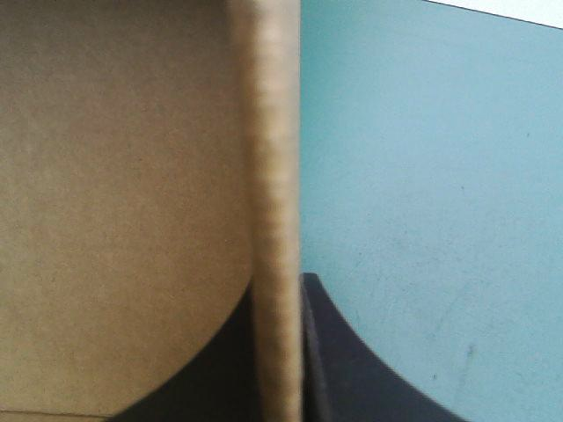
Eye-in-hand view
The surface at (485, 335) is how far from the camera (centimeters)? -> That's 36.9cm.
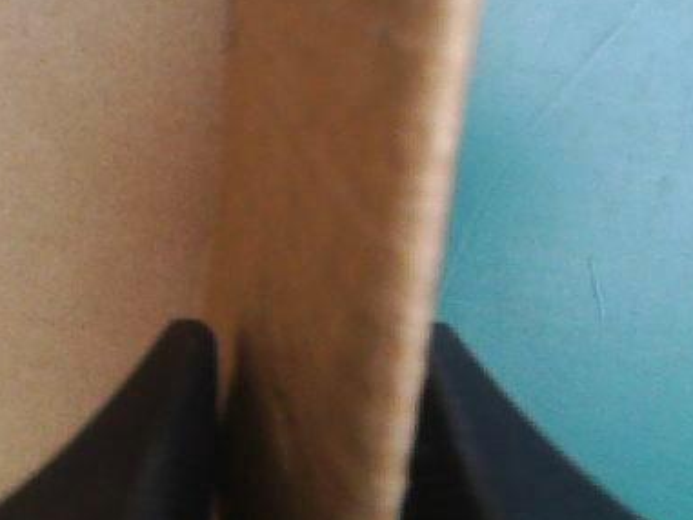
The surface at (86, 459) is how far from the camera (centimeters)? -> That's 8.5cm.
